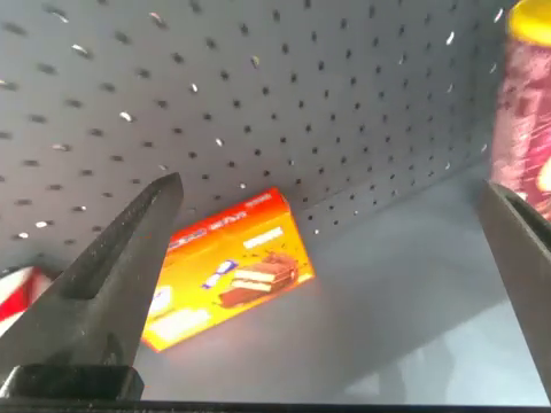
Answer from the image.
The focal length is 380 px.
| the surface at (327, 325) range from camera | 0.347 metres |
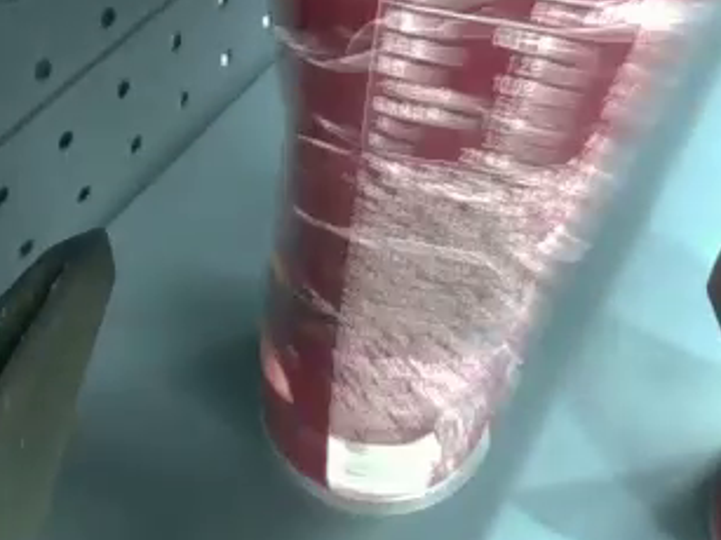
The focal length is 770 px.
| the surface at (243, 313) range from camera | 0.235 metres |
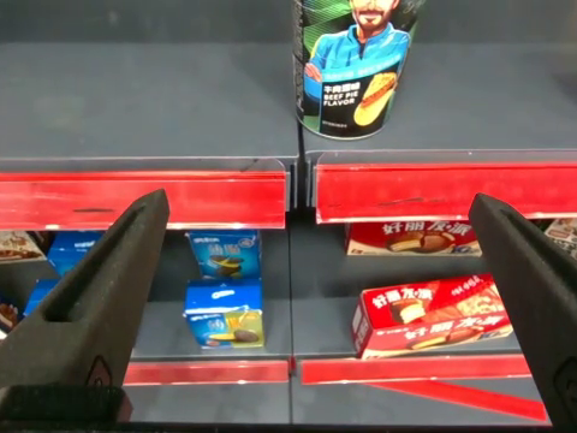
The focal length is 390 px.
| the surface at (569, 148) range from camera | 0.243 metres |
